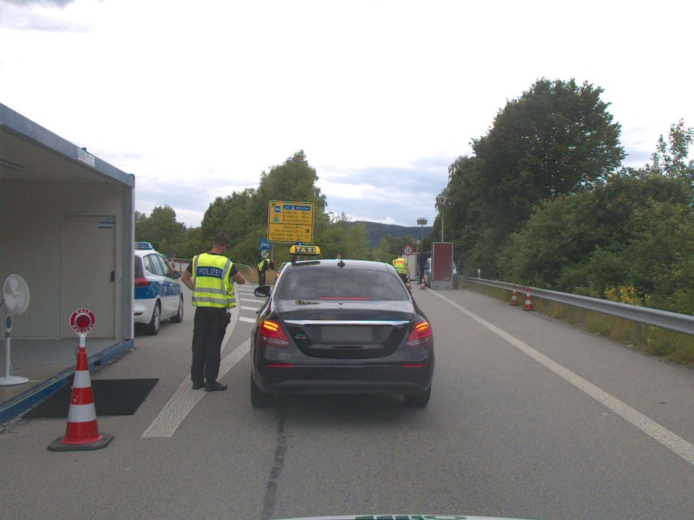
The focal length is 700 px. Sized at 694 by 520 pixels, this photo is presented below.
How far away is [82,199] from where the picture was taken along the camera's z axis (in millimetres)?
11909

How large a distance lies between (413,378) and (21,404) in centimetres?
377

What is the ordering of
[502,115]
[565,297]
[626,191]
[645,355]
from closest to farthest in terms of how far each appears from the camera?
[645,355] → [565,297] → [626,191] → [502,115]

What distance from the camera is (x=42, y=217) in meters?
11.9

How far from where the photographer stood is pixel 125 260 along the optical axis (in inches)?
471

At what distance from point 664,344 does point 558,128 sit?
98.5 ft

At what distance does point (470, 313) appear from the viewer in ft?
68.2

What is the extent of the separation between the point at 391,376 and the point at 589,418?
2.08m

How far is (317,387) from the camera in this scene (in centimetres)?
626

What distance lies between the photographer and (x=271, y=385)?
6228 millimetres

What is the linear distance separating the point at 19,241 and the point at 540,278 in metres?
16.7

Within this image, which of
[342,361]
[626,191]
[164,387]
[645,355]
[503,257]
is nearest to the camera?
[342,361]

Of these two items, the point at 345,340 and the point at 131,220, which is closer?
the point at 345,340

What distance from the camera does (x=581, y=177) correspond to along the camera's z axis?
131ft

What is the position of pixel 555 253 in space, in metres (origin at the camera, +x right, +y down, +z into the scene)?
(7.17, -0.22, 23.84)

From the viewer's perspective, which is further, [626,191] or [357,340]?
[626,191]

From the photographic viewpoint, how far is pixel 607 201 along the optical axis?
23.3m

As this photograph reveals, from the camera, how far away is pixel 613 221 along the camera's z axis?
77.5 feet

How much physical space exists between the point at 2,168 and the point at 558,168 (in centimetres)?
3724

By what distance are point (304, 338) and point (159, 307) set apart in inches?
334

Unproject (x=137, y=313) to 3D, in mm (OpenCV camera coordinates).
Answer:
(-3852, 929, 13054)

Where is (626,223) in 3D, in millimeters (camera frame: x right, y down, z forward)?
(9345, -1163, 23032)

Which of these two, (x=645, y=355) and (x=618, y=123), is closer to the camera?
(x=645, y=355)
